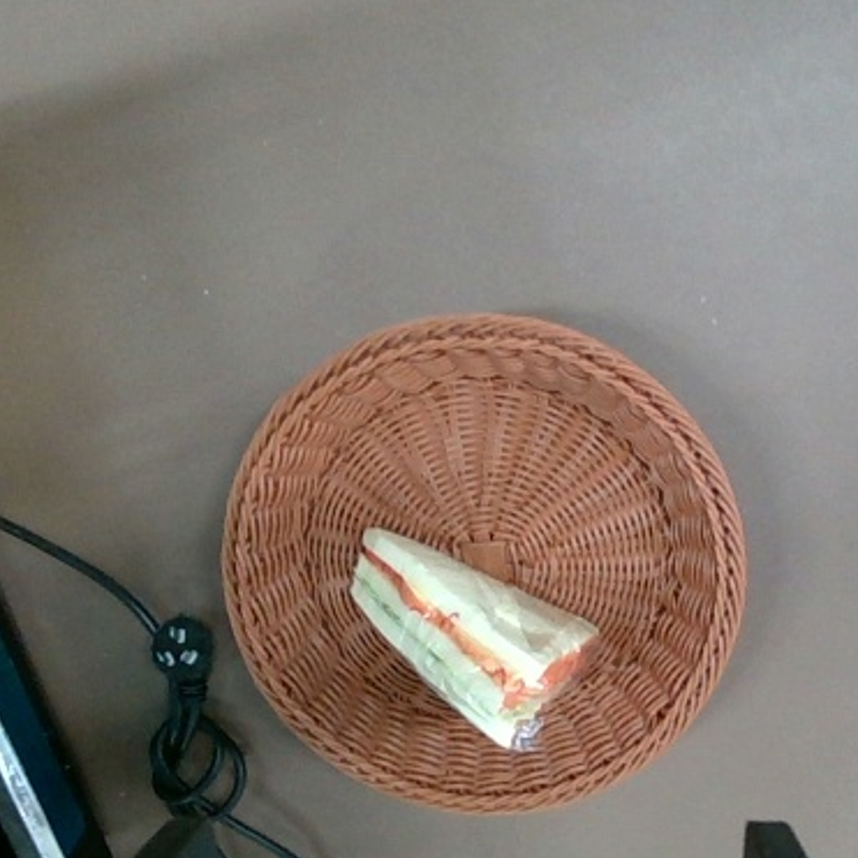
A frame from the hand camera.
If the sandwich were picked up and set down at the reddish-brown wicker basket at (329, 442), it would have traveled across the image to the left.
Vertical direction of the reddish-brown wicker basket at (329, 442) from the sandwich in the frame: up
